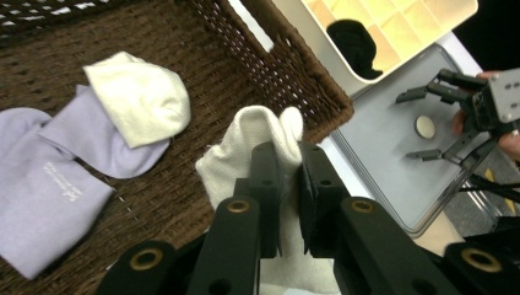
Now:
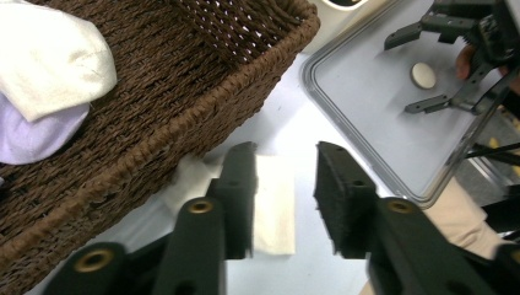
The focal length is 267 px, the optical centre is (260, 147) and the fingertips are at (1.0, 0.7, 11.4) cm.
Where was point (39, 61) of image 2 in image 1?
[143, 105]
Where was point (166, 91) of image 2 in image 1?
[224, 129]
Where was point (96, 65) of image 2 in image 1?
[180, 109]
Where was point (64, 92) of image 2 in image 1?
[158, 129]
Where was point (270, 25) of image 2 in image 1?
[316, 101]
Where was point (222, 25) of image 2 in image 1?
[275, 86]
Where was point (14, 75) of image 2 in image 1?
[127, 115]
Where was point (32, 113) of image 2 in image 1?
[135, 143]
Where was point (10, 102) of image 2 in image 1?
[119, 133]
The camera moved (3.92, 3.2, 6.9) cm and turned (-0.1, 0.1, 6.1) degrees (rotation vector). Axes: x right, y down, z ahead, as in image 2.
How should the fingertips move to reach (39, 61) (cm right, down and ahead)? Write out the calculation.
In image 1: (143, 105)
Lens distortion: small
Corrected for the turn = (143, 105) rotated by (0.1, -0.1, -6.1) degrees = (139, 117)
Shift in x = 139 − 39 = 100 px
Pixels from centre = 139 − 260 = -121 px
Depth = (focal length × move right − pixels from centre × move ahead) / shift = (267 × 3.92 − (-121) × 6.9) / 100 = (1046.64 − (-834.9)) / 100 = 1881.54 / 100 = 18.8 cm
Right of the camera ≈ -15.8 cm
Down from the camera ≈ -6.1 cm
From the fingertips = (right, down, depth) − fingertips = (-15.8, -6.1, 18.8) − (1.0, 0.7, 11.4) = (-16.8, -6.8, 7.4) cm
Between the fingers? no
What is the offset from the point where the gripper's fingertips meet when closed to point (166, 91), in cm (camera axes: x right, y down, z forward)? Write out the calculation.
In image 1: (224, 129)
Lens distortion: small
Corrected for the turn = (224, 129) rotated by (0.1, -0.1, -6.1) degrees = (222, 132)
Shift in x = 222 − 166 = 56 px
Pixels from centre = 222 − 260 = -38 px
Depth = (focal length × move right − pixels from centre × move ahead) / shift = (267 × 3.92 − (-38) × 6.9) / 56 = (1046.64 − (-262.2)) / 56 = 1308.84 / 56 = 23.4 cm
Right of the camera = (x − centre x) × depth / focal length = (166 − 260) × 23.4 / 267 = -8.2 cm
Down from the camera = (y − centre y) × depth / focal length = (91 − 147) × 23.4 / 267 = -4.9 cm
From the fingertips = (right, down, depth) − fingertips = (-8.2, -4.9, 23.4) − (1.0, 0.7, 11.4) = (-9.2, -5.6, 12.0) cm
Between the fingers? no
